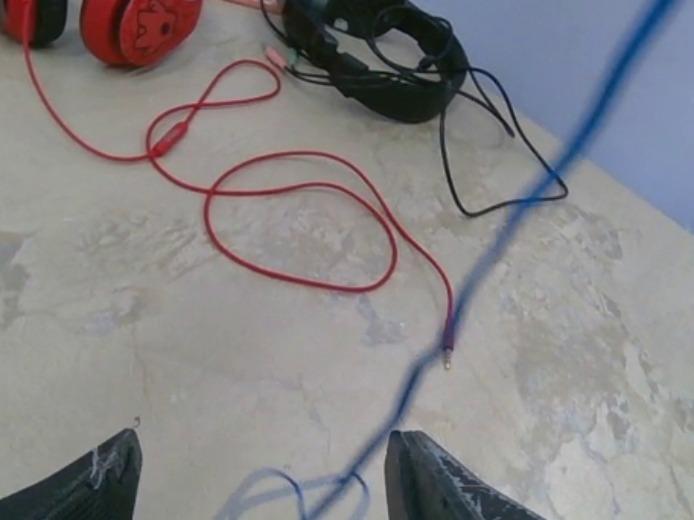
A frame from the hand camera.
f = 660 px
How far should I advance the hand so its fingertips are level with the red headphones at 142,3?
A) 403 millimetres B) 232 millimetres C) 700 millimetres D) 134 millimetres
A
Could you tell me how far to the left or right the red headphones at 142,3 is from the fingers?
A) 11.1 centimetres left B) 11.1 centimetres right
A
